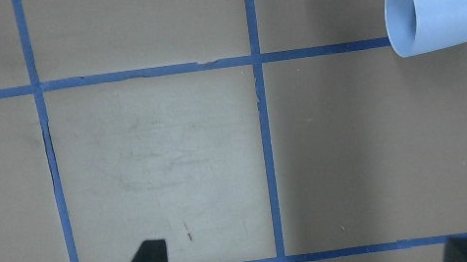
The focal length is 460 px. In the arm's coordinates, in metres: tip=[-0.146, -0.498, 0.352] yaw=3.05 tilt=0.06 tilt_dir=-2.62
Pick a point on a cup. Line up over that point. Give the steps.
Cup: pixel (435, 11)
Spot straight below the gripper: (275, 116)
Gap right in the image: about 0.144 m
Gap up in the image: about 0.103 m
Image right, in the arm's axes = (cos(yaw), sin(yaw)) = (cos(3.05), sin(3.05)) = (-0.996, 0.091)
Image up, in the arm's axes = (-sin(yaw), cos(yaw)) = (-0.091, -0.996)
Move = gap right * image right + gap up * image up = 0.144 * (-0.996, 0.091) + 0.103 * (-0.091, -0.996) = (-0.153, -0.089) m
New position = tip + move = (-0.146, -0.498) + (-0.153, -0.089) = (-0.299, -0.587) m
Length of the move = sqrt((-0.153)^2 + (-0.089)^2) = 0.177 m
Lined up before the move (within 0.02 m)? 0.177 >= 0.02, so no
